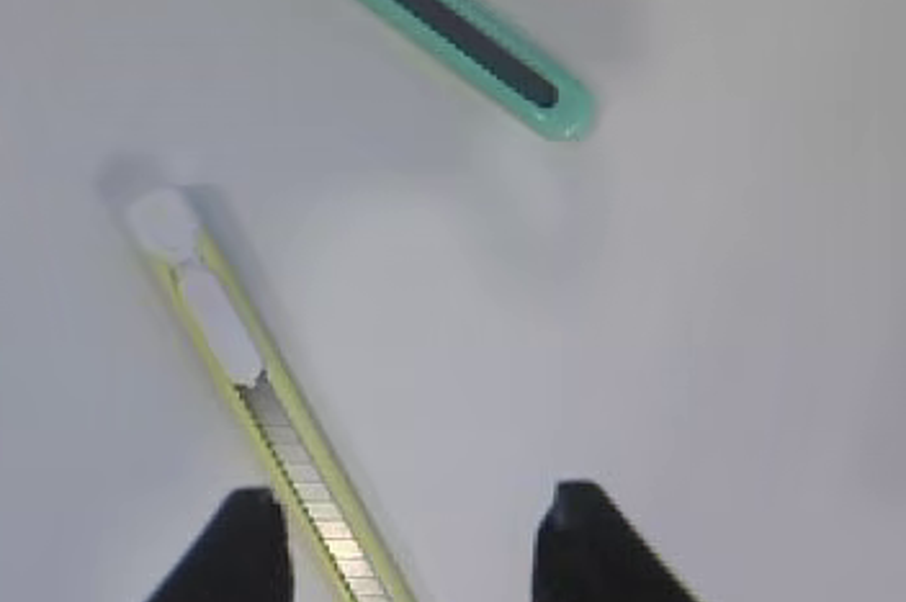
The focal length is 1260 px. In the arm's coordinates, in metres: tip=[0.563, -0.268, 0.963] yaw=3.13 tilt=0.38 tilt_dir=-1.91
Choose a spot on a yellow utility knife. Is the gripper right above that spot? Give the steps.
Yellow utility knife: at (256, 384)
Where the gripper would land: (296, 319)
Gap right in the picture ≈ -0.010 m
Gap up in the picture ≈ -0.014 m
Picture right, in the arm's axes = (cos(yaw), sin(yaw)) = (cos(3.13), sin(3.13)) = (-1.000, 0.012)
Picture up, in the arm's axes = (-sin(yaw), cos(yaw)) = (-0.012, -1.000)
Move = gap right × picture right + gap up × picture up = -0.010 × (-1.000, 0.012) + (-0.014) × (-0.012, -1.000) = (0.010, 0.014) m
Goal = tip + move = (0.563, -0.268) + (0.010, 0.014) = (0.573, -0.254) m
Length of the move = √(0.010² + 0.014²) = 0.017 m
Lined up (within 0.02 m)? 0.017 < 0.02, so yes
